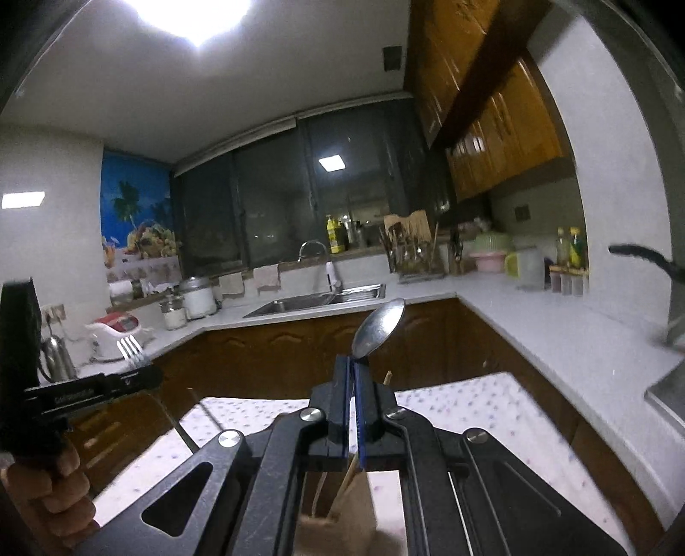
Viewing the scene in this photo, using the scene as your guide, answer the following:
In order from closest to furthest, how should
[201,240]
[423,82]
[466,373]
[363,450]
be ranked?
1. [363,450]
2. [466,373]
3. [423,82]
4. [201,240]

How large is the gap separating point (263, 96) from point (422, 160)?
4.214ft

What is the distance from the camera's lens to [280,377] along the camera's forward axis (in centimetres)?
139.6

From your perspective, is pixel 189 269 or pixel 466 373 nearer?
pixel 466 373

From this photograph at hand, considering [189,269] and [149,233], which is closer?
[149,233]

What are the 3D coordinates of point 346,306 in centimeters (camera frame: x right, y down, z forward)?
(-0.8, 6.3, 128.6)

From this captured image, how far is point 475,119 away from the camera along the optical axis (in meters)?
0.98

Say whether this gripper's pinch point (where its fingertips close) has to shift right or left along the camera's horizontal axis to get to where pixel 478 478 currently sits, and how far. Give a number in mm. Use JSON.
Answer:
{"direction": "right", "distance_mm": 33}

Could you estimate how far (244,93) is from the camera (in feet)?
4.41

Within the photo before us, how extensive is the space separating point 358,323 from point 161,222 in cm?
197.6

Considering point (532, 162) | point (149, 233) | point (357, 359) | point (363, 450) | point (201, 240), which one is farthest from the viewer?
point (201, 240)

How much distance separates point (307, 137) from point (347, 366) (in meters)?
2.19

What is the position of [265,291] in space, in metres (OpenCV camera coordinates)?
(-0.615, -0.018, 1.901)

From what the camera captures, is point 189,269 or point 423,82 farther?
point 189,269

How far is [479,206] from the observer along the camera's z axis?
1.71m

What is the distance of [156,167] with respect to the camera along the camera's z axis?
175.2 cm

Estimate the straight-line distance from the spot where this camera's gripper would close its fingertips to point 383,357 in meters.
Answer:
1.20

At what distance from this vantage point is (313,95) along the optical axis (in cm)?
157.1

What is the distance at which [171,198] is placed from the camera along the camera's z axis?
1.98 meters

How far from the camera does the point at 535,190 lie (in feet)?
3.48

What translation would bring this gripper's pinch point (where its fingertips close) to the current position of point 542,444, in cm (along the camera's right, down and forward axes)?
(29.0, 19.0, 13.6)

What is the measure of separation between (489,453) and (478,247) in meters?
1.65

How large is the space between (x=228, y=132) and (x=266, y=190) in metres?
0.68

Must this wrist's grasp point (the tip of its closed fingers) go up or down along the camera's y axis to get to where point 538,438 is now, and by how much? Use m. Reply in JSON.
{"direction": "down", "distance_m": 0.187}

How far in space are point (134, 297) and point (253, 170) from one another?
1389 millimetres

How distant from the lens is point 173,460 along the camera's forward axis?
1.172ft

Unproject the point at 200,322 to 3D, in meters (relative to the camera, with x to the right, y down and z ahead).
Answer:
(-0.981, 0.193, 1.546)
